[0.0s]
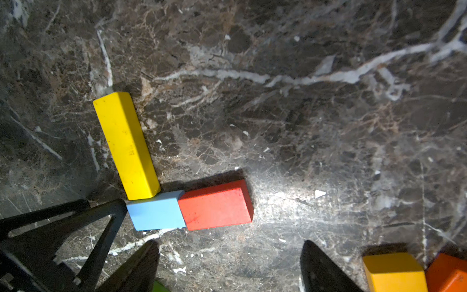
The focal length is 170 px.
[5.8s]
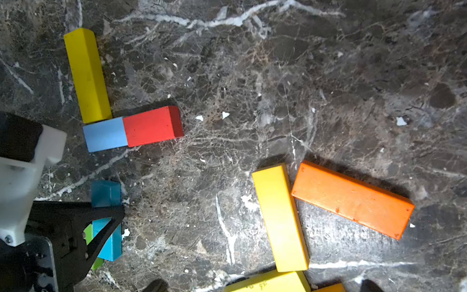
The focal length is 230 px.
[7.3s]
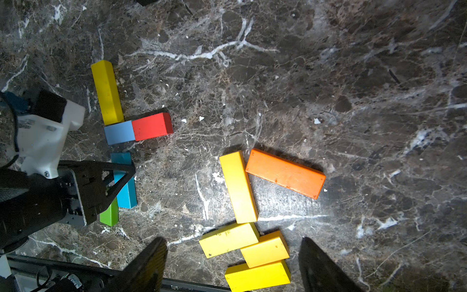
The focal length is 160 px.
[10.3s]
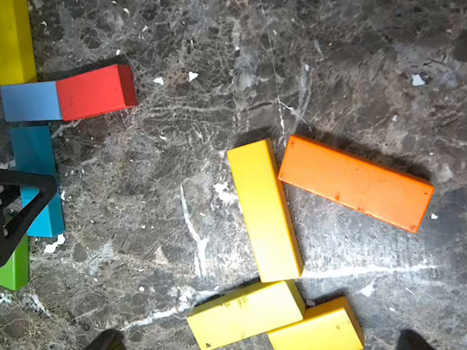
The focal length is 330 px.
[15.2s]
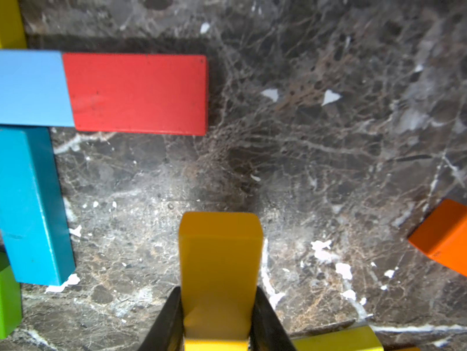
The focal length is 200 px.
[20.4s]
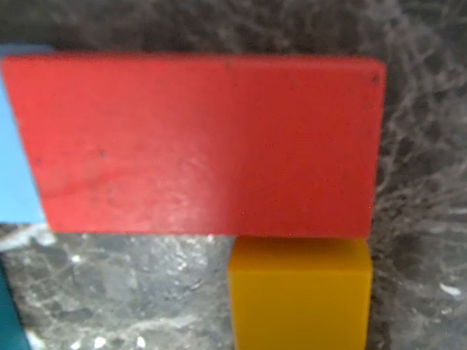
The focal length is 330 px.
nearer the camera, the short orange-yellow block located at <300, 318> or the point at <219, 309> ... The short orange-yellow block located at <300, 318>.
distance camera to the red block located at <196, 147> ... 58 millimetres.
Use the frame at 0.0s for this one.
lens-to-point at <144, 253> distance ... 77 millimetres.
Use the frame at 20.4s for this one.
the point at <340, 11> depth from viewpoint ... 59 millimetres.
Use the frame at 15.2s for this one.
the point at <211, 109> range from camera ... 98 millimetres.
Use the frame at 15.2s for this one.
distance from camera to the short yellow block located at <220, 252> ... 69 millimetres.
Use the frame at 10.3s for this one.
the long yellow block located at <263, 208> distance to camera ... 221 millimetres.
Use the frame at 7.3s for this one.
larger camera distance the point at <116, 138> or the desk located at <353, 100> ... The point at <116, 138>.
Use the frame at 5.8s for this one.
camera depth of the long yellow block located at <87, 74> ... 269 millimetres.
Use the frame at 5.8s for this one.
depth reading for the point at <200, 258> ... 257 millimetres.
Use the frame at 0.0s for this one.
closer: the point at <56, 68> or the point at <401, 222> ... The point at <401, 222>.
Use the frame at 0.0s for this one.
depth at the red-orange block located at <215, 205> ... 137 millimetres.
